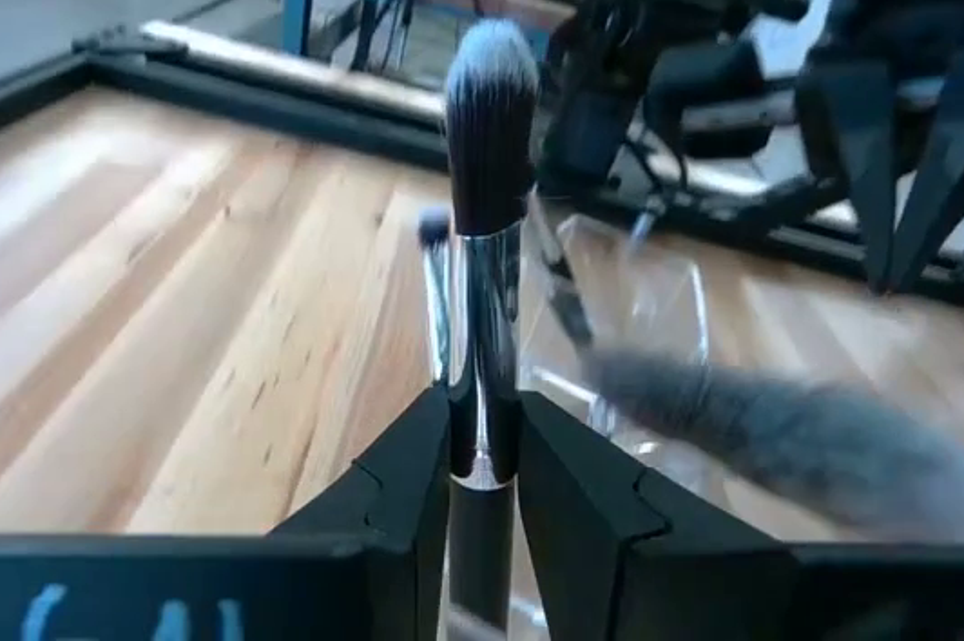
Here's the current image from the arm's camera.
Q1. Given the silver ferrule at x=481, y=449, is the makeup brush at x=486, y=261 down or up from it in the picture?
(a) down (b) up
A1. b

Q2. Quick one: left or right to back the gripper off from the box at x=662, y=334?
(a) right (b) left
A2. b

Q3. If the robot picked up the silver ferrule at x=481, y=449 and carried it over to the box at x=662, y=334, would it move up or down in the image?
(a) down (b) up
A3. b

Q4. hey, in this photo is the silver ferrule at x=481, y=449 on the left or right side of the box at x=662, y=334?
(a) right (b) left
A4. b

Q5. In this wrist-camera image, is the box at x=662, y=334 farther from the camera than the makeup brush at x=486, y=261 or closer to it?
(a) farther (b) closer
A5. a

